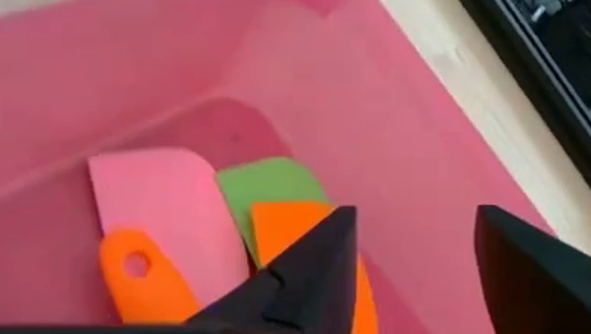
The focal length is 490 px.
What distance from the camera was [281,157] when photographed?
0.623 feet

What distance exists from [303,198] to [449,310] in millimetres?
80

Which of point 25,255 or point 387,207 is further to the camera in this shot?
point 387,207

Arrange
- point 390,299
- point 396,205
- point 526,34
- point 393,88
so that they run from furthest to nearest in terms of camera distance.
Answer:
1. point 526,34
2. point 393,88
3. point 396,205
4. point 390,299

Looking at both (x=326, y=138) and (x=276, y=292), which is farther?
(x=326, y=138)

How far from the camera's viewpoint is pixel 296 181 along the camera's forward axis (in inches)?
7.05

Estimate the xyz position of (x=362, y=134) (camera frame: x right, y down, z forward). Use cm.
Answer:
(3.0, -1.4, 21.5)

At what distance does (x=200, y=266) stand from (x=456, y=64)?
19.2 cm

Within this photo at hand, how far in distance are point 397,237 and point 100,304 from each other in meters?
0.110

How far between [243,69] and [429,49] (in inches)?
4.72

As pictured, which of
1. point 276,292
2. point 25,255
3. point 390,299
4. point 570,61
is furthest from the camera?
point 570,61

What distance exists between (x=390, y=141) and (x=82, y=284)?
0.438 feet

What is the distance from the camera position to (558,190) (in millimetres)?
273

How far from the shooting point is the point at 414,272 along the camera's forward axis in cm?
19.7

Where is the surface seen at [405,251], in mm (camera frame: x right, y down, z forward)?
(45, 34, 199)

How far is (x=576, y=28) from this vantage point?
1.998 meters

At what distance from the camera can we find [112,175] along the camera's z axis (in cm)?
15.9

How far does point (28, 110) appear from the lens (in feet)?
0.511

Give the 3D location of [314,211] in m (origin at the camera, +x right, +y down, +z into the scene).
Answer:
(0.007, 0.015, 0.164)

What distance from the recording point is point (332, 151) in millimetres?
203

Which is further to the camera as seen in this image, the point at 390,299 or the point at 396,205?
the point at 396,205

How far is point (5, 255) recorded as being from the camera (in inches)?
5.47
